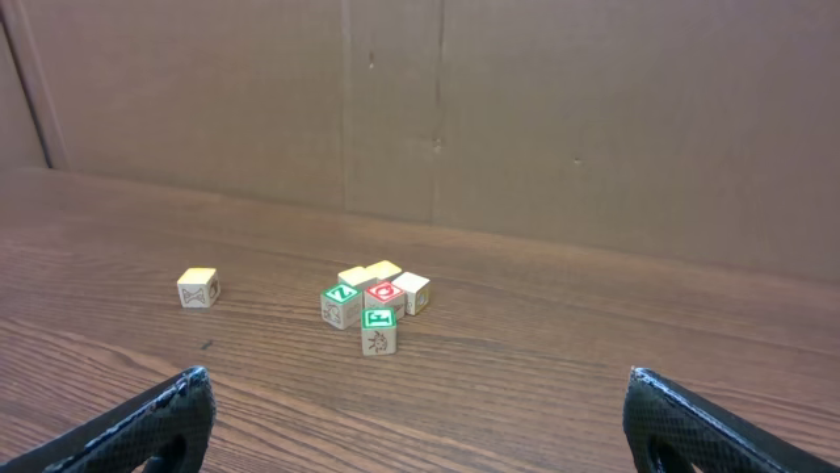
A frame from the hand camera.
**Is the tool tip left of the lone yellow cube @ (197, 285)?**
no

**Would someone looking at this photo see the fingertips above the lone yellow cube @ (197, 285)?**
no

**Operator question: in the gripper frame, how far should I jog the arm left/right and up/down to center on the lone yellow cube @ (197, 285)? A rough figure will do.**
22 centimeters left and 15 centimeters down

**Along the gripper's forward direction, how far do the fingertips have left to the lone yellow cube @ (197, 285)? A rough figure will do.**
30 centimeters

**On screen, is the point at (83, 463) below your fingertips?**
yes

